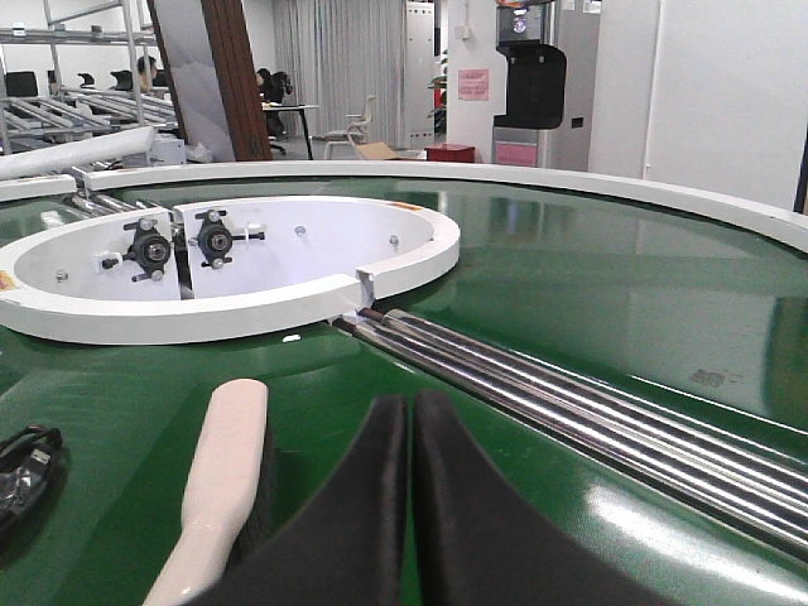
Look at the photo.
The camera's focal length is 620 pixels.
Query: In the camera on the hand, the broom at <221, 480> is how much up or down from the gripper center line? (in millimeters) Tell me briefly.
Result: Estimate: 140 mm down.
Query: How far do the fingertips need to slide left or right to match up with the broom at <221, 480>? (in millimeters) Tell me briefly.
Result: Something like 93 mm left.
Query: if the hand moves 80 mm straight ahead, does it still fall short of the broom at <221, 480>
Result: yes
